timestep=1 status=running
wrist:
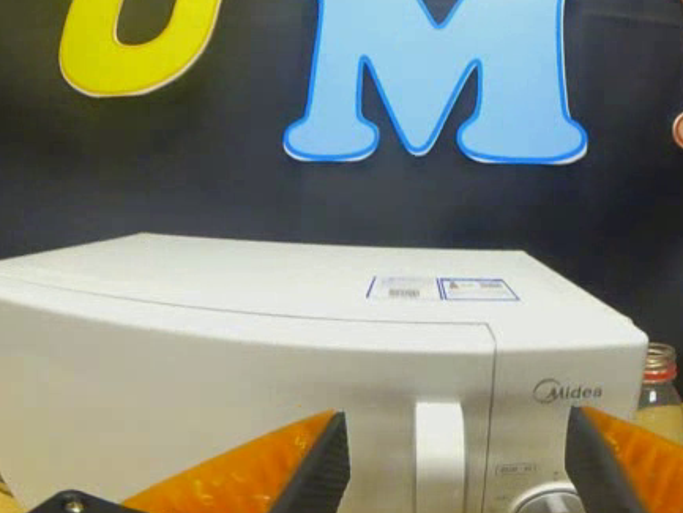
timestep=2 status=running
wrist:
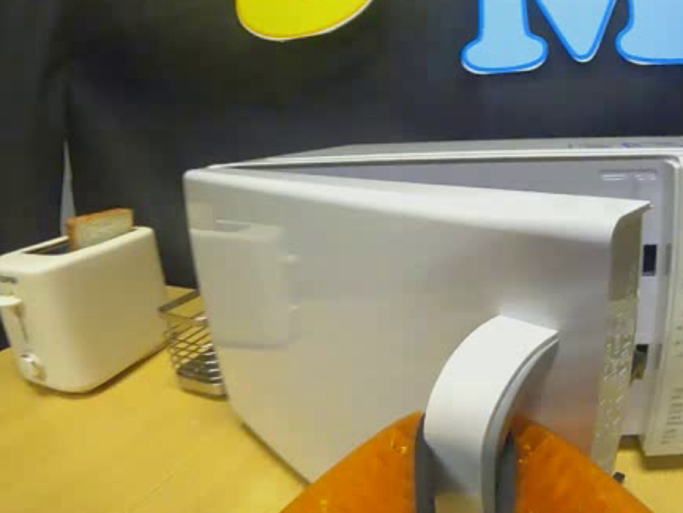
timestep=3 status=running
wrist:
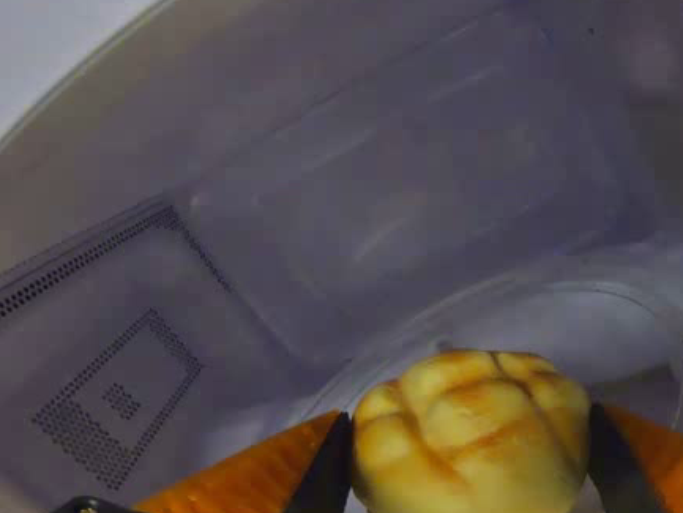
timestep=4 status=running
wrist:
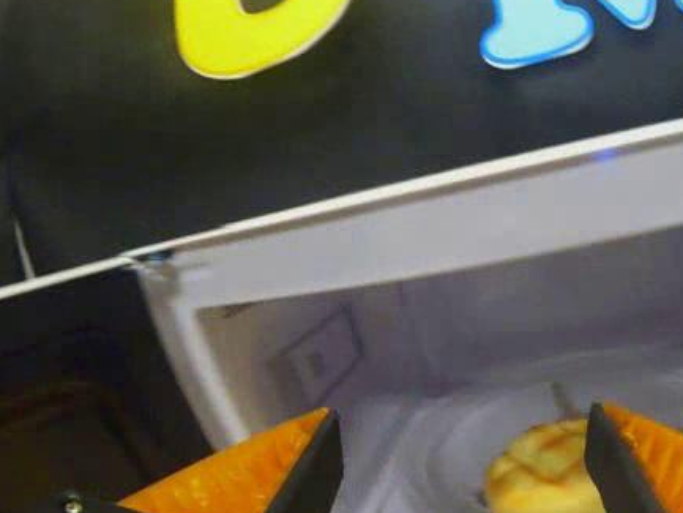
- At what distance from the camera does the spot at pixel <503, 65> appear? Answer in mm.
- 435 millimetres.
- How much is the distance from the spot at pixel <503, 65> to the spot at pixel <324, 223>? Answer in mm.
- 386 millimetres.
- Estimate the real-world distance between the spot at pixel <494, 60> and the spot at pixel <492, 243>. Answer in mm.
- 393 millimetres.
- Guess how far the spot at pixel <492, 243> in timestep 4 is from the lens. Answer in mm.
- 122 millimetres.
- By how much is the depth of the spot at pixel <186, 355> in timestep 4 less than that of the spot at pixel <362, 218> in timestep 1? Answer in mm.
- 385 millimetres.
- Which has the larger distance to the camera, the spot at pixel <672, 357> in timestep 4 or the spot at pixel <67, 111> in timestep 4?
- The spot at pixel <67, 111> in timestep 4.
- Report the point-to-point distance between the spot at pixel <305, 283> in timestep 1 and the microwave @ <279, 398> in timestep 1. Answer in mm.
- 106 millimetres.
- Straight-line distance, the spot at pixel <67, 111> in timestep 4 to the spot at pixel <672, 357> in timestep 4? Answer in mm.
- 846 millimetres.
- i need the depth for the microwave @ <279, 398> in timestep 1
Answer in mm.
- 217 millimetres.
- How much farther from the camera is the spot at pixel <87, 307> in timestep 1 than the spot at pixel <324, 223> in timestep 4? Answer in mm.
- 95 millimetres.
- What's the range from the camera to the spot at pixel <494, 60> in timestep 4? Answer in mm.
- 439 millimetres.
